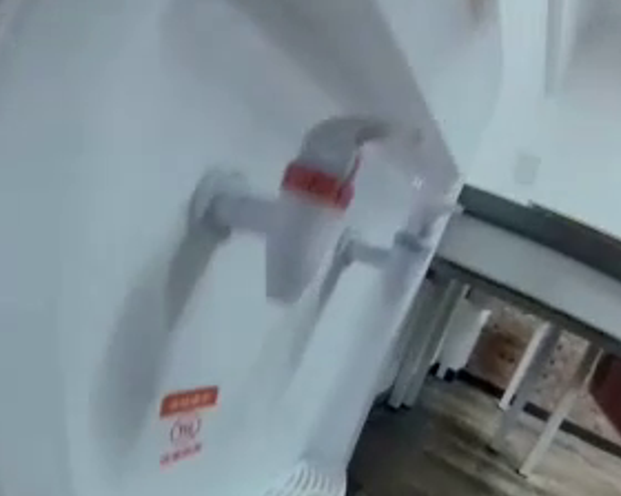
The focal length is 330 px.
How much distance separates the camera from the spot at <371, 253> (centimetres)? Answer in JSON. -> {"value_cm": 22}
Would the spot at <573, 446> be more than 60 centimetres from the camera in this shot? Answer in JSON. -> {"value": true}
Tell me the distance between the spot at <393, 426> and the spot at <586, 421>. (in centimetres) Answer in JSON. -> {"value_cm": 162}
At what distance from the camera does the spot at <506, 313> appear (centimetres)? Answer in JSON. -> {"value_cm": 197}
